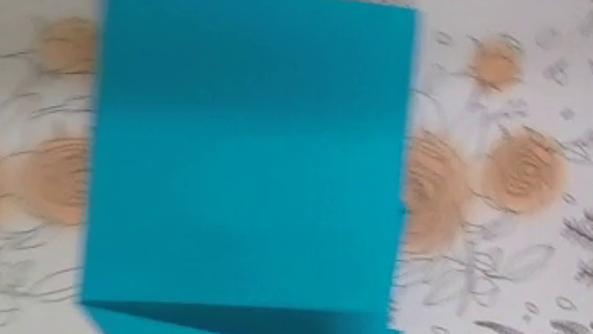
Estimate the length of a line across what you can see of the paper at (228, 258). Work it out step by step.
True size ≈ 9.4 cm
Edges: (86, 249), (391, 270)
Size in the image = √((391 − 86)² + (270 − 249)²) = 306 px
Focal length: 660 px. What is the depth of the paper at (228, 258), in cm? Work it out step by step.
Distance = focal length × true size / size in the image = 660 × 9.4 / 306 = 20.3 cm
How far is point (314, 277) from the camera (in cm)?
20.2
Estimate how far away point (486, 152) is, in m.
0.23
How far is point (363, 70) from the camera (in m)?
0.20
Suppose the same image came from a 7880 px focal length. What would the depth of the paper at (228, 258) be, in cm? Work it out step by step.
Distance = focal length × true size / size in the image = 7880 × 9.4 / 306 = 242.1 cm
